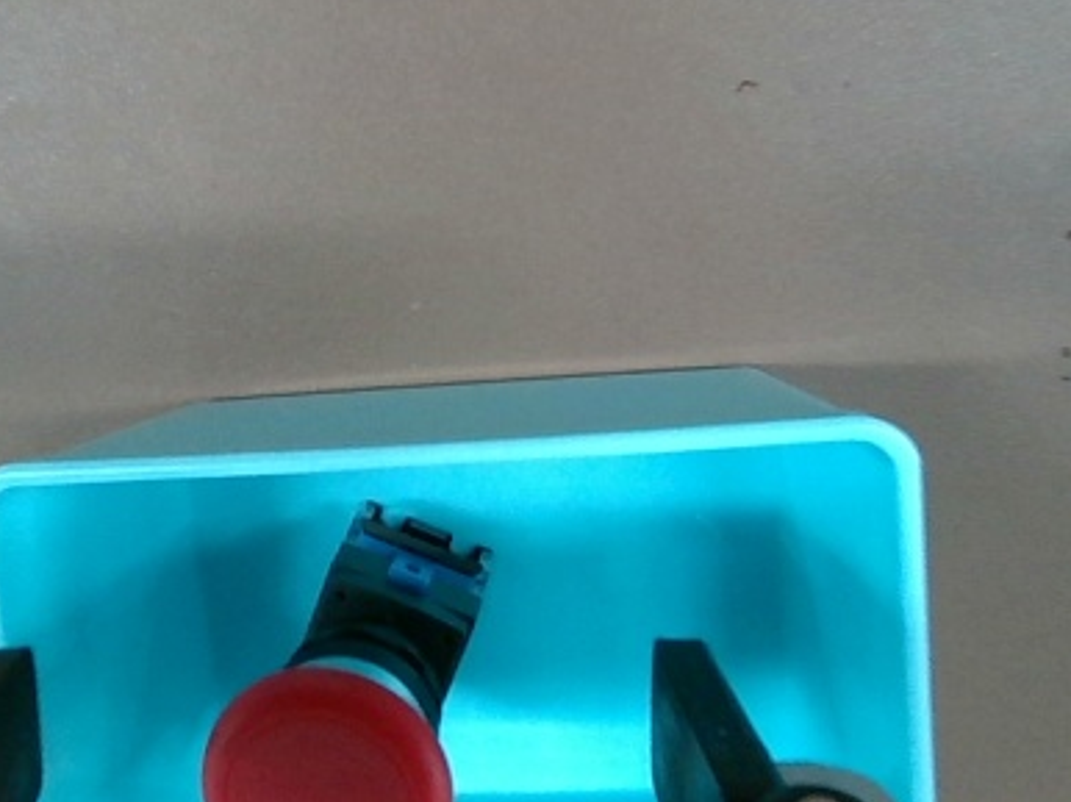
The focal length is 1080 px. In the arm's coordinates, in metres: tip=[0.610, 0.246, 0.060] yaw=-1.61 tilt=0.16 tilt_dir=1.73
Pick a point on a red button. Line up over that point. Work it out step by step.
Red button: pixel (326, 786)
Spot straight below the gripper: (349, 671)
Offset right in the image ~ -0.001 m
Offset up in the image ~ -0.013 m
Image right, in the arm's axes = (cos(yaw), sin(yaw)) = (cos(-1.61), sin(-1.61)) = (-0.039, -0.999)
Image up, in the arm's axes = (-sin(yaw), cos(yaw)) = (0.999, -0.039)
Move = offset right * image right + offset up * image up = -0.001 * (-0.039, -0.999) + (-0.013) * (0.999, -0.039) = (-0.013, 0.002) m
New position = tip + move = (0.610, 0.246) + (-0.013, 0.002) = (0.597, 0.248) m
Distance to move = sqrt((-0.013)**2 + 0.002**2) = 0.013 m
Already lined up (within 0.02 m)? 0.013 < 0.02, so yes
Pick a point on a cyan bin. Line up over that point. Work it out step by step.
Cyan bin: pixel (437, 453)
Spot straight below the gripper: (349, 671)
Offset right in the image ~ 0.014 m
Offset up in the image ~ 0.034 m
Image right, in the arm's axes = (cos(yaw), sin(yaw)) = (cos(-1.61), sin(-1.61)) = (-0.039, -0.999)
Image up, in the arm's axes = (-sin(yaw), cos(yaw)) = (0.999, -0.039)
Move = offset right * image right + offset up * image up = 0.014 * (-0.039, -0.999) + 0.034 * (0.999, -0.039) = (0.033, -0.015) m
New position = tip + move = (0.610, 0.246) + (0.033, -0.015) = (0.643, 0.231) m
Distance to move = sqrt(0.033**2 + (-0.015)**2) = 0.036 m
Already lined up (within 0.02 m)? 0.036 >= 0.02, so no
